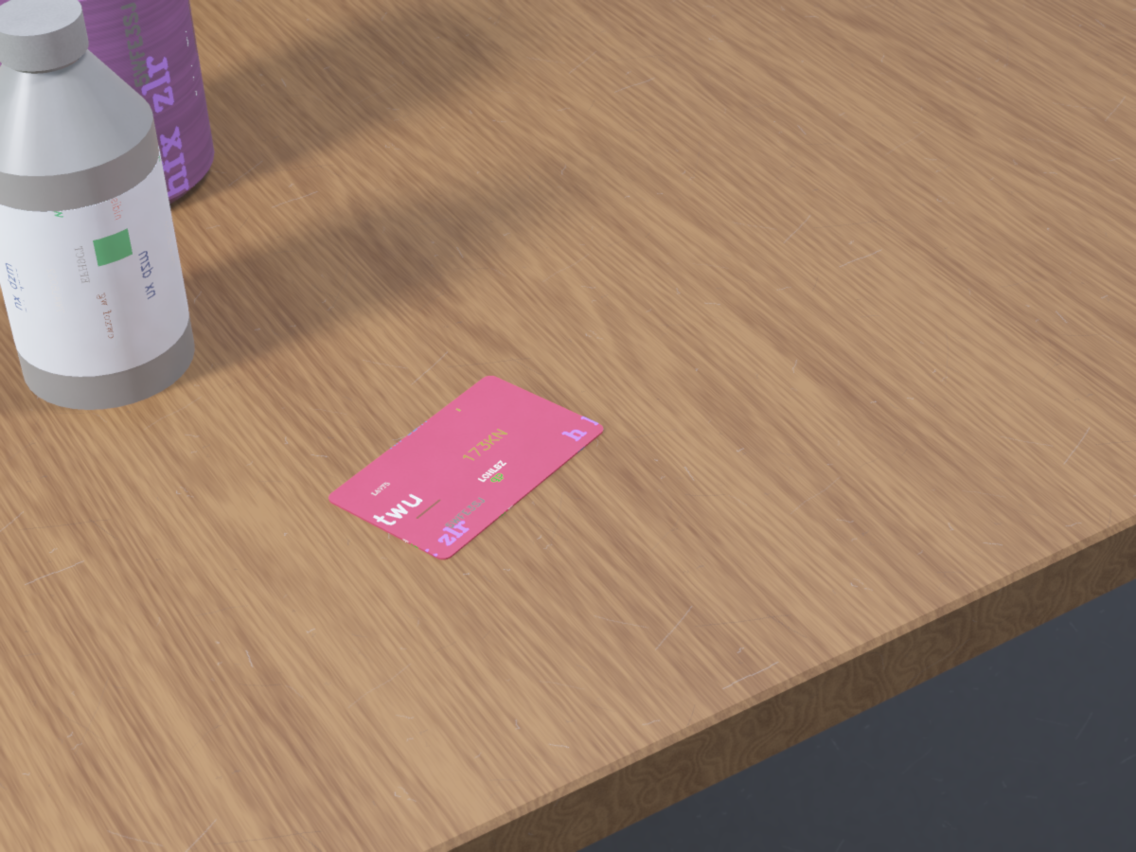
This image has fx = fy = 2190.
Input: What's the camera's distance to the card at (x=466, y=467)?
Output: about 75 centimetres
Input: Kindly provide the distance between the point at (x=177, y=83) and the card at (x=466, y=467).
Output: about 22 centimetres
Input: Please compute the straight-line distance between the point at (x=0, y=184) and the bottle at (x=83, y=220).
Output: about 3 centimetres
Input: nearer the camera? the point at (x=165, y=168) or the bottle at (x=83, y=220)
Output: the bottle at (x=83, y=220)
